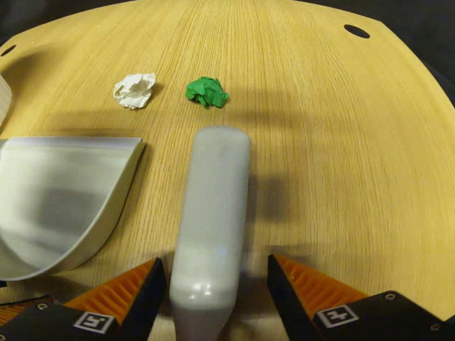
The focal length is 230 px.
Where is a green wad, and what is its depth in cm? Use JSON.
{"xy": [207, 91], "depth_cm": 20.3}
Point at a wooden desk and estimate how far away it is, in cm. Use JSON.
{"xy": [356, 149], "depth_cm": 18.2}
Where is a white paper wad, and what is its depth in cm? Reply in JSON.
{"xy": [134, 89], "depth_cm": 20.1}
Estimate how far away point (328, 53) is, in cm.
24.9
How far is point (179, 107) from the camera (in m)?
0.213
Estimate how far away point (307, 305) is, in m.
0.079
